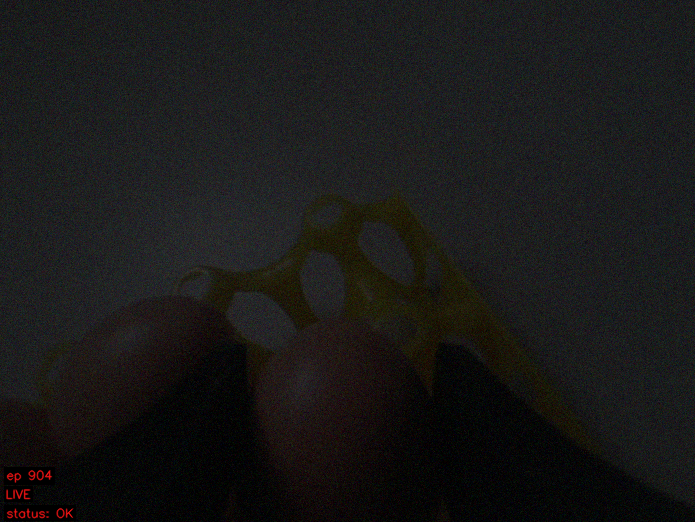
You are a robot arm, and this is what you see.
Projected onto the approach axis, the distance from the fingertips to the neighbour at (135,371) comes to 1.1 cm.
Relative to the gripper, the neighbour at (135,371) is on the left.
